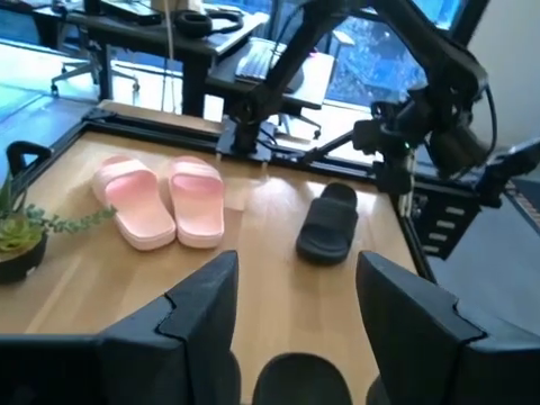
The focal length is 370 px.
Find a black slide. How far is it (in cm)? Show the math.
Location: (296, 380)
Opposite edges: (258, 378), (343, 378)
Size in the image = 343 - 258 = 85 px
Actual size ≈ 6.7 cm
Depth = focal length · actual size / size in the image = 370 · 6.7 / 85 = 29.2 cm
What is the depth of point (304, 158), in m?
0.883
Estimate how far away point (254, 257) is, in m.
0.623
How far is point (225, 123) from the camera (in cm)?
95.8
